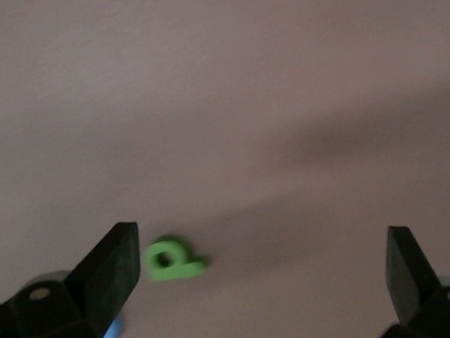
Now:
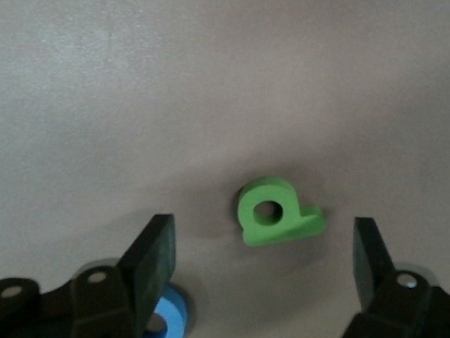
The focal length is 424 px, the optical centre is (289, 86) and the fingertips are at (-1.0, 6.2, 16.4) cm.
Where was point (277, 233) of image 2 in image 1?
[169, 274]
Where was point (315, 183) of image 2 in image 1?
[207, 239]
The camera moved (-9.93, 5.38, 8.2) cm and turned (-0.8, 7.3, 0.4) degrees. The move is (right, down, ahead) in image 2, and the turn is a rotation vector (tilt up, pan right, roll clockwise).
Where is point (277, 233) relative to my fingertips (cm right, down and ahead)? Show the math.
Same point in image 1: (169, 274)
Lens distortion: small
Corrected for the turn = (169, 274) rotated by (0.8, -7.3, -0.4) degrees = (110, 276)
Parallax in x = 110 - 277 = -167 px
Pixels from centre = 110 - 289 = -179 px
Depth = (focal length * move right - pixels from centre * move ahead) / parallax = (424 * (-9.93) - (-179) * 8.2) / (-167) = (-4210.32 - (-1467.8)) / (-167) = -2742.52 / (-167) = 16.4 cm
Right of the camera = (x - centre x) * depth / focal length = (277 - 289) * 16.4 / 424 = -0.5 cm
Down from the camera = (y - centre y) * depth / focal length = (233 - 86) * 16.4 / 424 = 5.7 cm
From the fingertips = (right, down, depth) - fingertips = (-0.5, 5.7, 16.4) - (-1.0, 6.2, 16.4) = (0.5, -0.5, 0.0) cm
If I closed now, would that point be between the fingertips? yes
